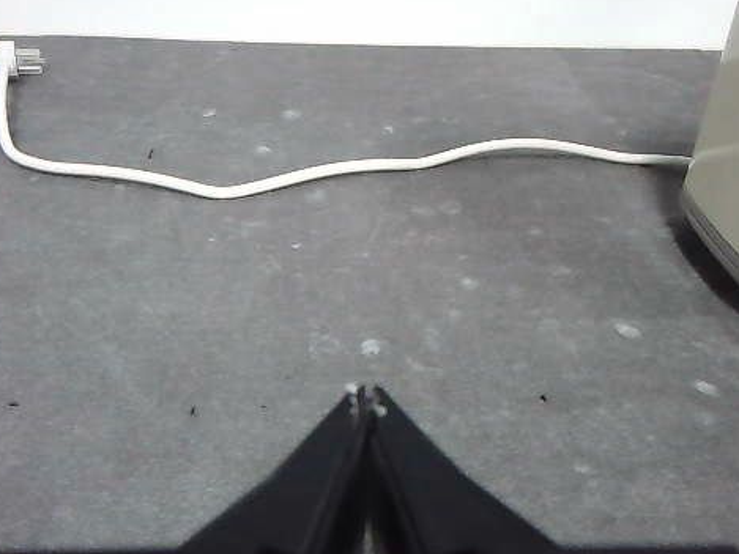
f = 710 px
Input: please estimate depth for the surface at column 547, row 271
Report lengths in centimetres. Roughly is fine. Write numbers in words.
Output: Thirty-nine centimetres.
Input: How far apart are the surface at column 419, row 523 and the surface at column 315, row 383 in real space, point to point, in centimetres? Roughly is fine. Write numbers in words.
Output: Twenty-three centimetres.
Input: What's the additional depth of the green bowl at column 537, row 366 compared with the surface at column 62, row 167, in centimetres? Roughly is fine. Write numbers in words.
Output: Can't see any green bowl.
